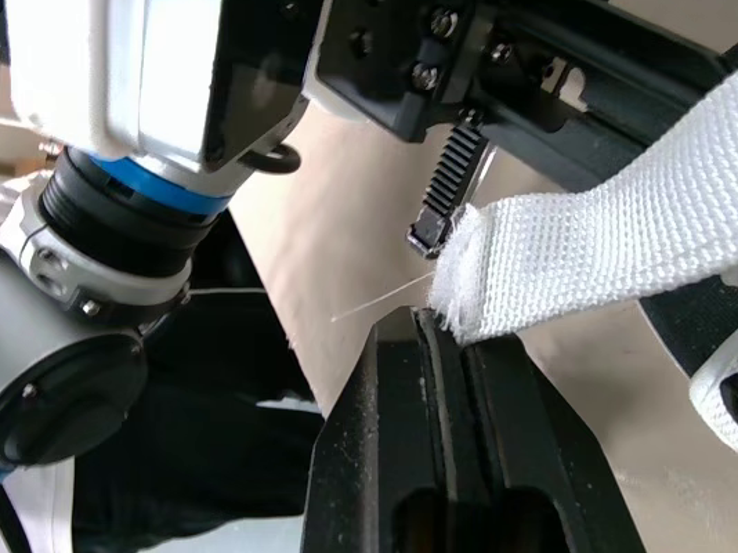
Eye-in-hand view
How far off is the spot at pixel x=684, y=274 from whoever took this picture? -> About 5.8 cm from the camera.
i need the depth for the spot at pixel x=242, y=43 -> Looks like 7.3 cm.
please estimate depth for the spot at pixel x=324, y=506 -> I'd say 5.7 cm.
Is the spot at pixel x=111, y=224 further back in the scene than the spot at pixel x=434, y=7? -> yes
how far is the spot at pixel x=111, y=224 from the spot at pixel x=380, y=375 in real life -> About 14.1 cm, straight-line.
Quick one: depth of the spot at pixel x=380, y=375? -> Depth: 6.7 cm.
